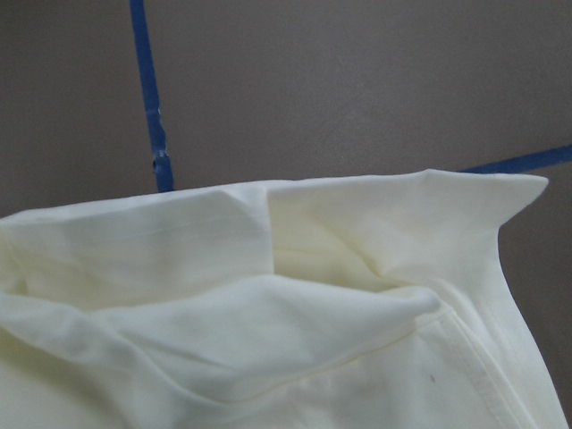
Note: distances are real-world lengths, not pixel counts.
The straight-line distance between pixel <374, 144> and pixel <155, 260> is 14.5 cm.
A straight line from pixel <477, 258> to pixel <242, 78> would be 18.3 cm long.
The depth of pixel <441, 33> is 28.8 cm.
Measured from the camera, the farther of pixel <155, 260> and pixel <374, 144> is pixel <374, 144>.
